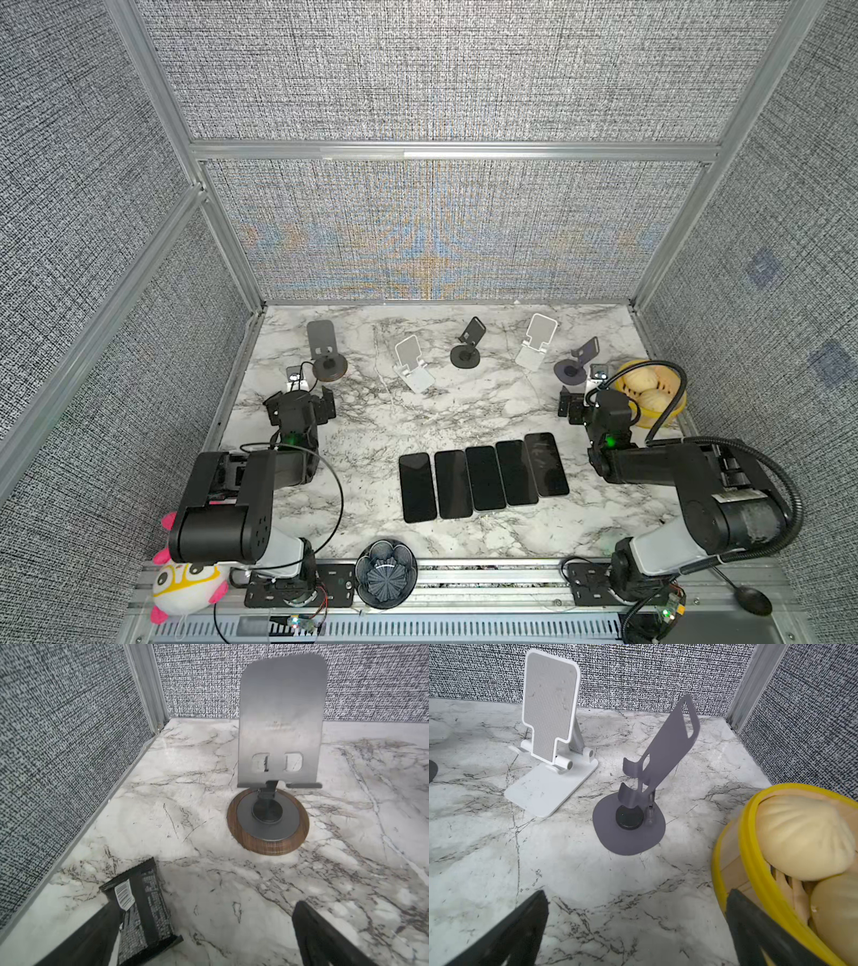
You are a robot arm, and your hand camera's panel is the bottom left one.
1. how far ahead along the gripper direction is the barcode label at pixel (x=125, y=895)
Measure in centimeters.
5.1
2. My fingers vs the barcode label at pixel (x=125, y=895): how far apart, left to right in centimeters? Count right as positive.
-6.9
